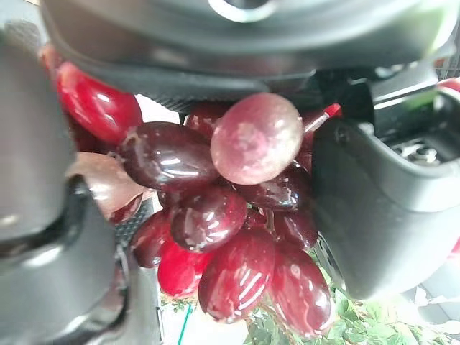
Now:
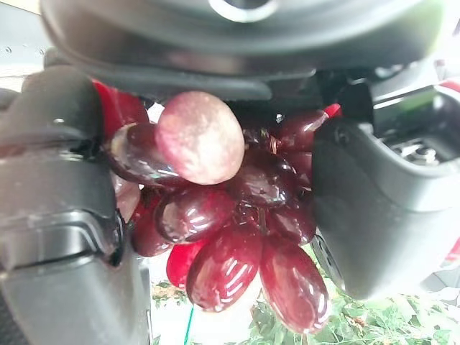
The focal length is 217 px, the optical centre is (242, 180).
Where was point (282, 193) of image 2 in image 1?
moved
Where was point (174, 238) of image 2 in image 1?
moved
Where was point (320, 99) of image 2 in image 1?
on the gripper
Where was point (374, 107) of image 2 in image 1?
on the gripper
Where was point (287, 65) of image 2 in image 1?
on the gripper
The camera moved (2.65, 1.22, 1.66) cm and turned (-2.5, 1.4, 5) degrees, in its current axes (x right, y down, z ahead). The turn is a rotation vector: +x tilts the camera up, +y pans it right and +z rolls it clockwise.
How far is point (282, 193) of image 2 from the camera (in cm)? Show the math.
Same point in image 1: it moved, so can't triangulate
Depth ≈ 7.4 cm
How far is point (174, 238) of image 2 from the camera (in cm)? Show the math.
Same point in image 1: it moved, so can't triangulate
Depth ≈ 7.3 cm
